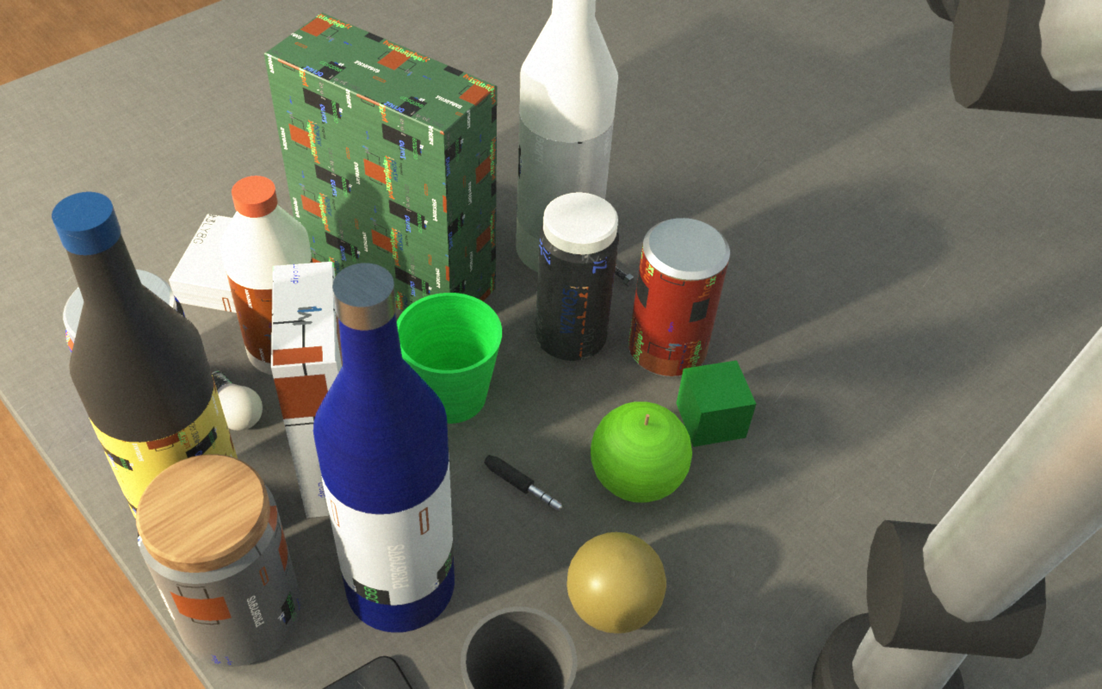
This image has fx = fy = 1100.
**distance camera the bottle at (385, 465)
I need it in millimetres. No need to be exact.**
600 millimetres

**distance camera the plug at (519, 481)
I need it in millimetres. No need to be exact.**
815 millimetres

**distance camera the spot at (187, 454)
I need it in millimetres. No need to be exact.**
680 millimetres

